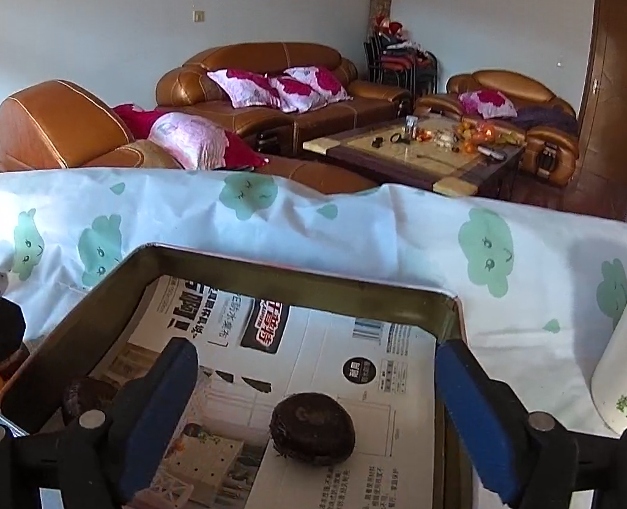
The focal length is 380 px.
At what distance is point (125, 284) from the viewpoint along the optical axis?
21.5 centimetres

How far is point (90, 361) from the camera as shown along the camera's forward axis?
0.187 meters

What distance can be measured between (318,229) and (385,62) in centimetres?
390.4

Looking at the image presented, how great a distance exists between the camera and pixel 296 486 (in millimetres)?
147

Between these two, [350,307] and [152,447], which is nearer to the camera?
[152,447]

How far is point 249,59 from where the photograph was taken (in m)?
2.551

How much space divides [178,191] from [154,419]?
0.219 metres

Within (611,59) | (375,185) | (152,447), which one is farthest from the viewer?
(611,59)

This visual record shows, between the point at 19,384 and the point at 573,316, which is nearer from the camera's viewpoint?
the point at 19,384

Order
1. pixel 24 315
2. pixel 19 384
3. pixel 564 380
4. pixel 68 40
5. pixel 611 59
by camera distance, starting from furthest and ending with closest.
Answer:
pixel 611 59, pixel 68 40, pixel 24 315, pixel 564 380, pixel 19 384

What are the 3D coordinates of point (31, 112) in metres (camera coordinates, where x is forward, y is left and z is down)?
(0.920, 0.938, -0.461)

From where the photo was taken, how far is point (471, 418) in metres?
0.080

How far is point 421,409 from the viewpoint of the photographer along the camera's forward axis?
185 millimetres

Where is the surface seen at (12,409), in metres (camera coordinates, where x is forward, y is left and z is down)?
(0.121, 0.139, 0.073)

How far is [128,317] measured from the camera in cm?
22.3

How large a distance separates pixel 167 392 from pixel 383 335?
0.163 meters

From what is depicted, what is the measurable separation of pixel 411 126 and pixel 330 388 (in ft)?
5.831

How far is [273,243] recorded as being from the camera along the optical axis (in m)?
0.243

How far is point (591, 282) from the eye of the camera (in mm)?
225

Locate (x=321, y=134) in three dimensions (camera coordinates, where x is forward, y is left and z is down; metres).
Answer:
(2.411, -0.053, -0.793)

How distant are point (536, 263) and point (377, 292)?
12.6 centimetres

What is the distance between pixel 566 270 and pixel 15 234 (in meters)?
0.461

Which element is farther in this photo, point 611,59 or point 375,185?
point 611,59
